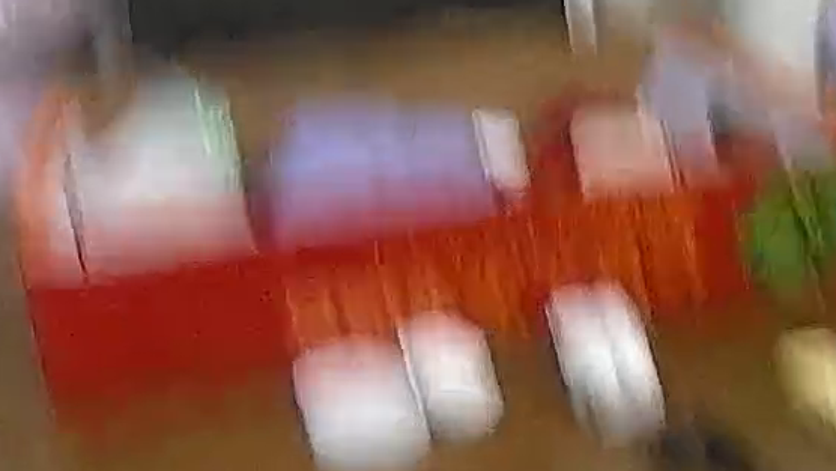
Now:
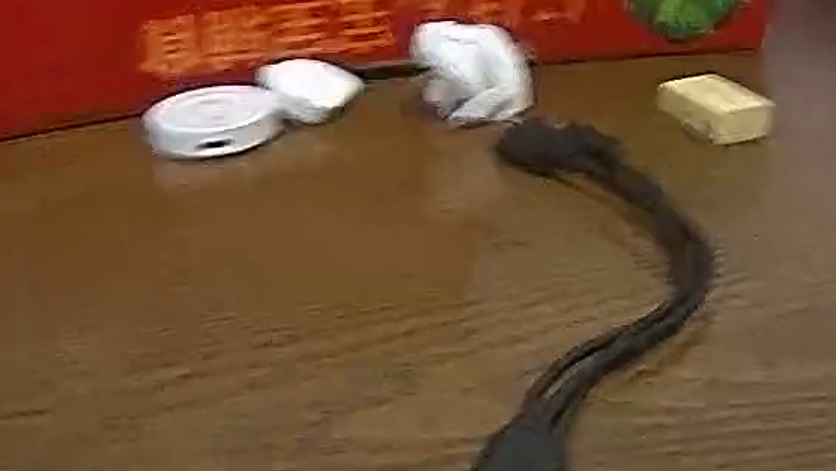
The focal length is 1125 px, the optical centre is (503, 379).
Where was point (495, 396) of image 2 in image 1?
out of view
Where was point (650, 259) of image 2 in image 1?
out of view
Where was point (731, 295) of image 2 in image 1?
out of view
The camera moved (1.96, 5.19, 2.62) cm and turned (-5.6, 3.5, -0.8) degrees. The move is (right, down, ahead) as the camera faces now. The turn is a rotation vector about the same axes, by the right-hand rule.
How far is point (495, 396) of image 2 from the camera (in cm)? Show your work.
Same point in image 1: out of view, so can't triangulate
Depth by eye ≈ 22.9 cm
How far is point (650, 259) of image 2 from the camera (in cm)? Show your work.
Same point in image 1: out of view, so can't triangulate
Depth by eye ≈ 27.8 cm
